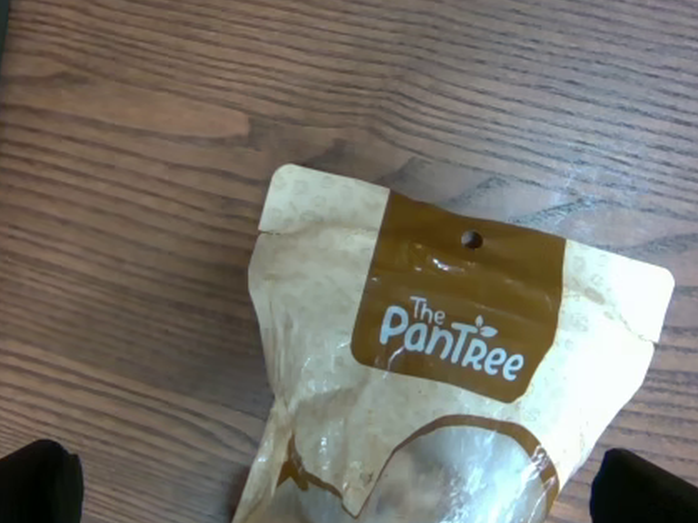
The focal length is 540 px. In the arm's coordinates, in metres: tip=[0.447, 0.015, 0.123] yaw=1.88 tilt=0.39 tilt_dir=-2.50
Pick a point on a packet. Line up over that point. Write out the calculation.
Packet: pixel (463, 328)
Going straight down, the gripper lands at: (363, 359)
Gap right in the image: about 0.034 m
Gap up in the image: about 0.010 m
Image right, in the arm's axes = (cos(yaw), sin(yaw)) = (cos(1.88), sin(1.88)) = (-0.304, 0.953)
Image up, in the arm's axes = (-sin(yaw), cos(yaw)) = (-0.953, -0.304)
Move = gap right * image right + gap up * image up = 0.034 * (-0.304, 0.953) + 0.010 * (-0.953, -0.304) = (-0.020, 0.029) m
Goal = tip + move = (0.447, 0.015) + (-0.020, 0.029) = (0.427, 0.044) m
Length of the move = sqrt((-0.020)^2 + 0.029^2) = 0.035 m
Lined up before the move (within 0.02 m)? 0.035 >= 0.02, so no
